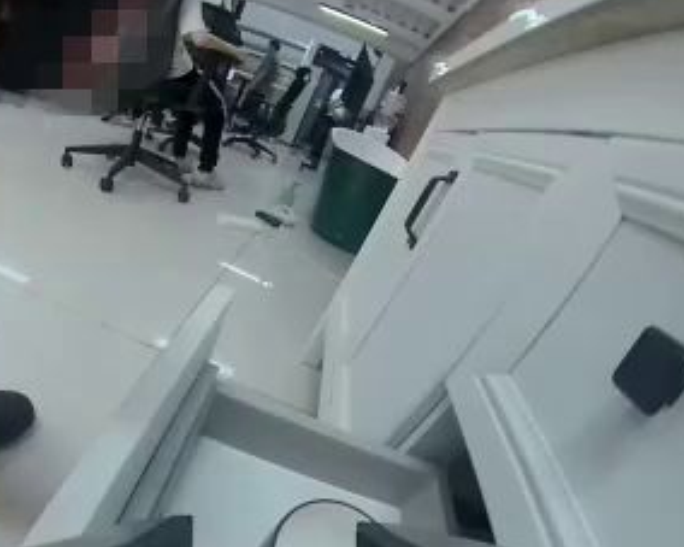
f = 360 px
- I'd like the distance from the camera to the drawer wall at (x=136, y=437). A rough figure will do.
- 121mm
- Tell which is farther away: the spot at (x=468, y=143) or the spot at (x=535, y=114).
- The spot at (x=468, y=143)
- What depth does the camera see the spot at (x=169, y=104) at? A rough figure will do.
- 1704mm
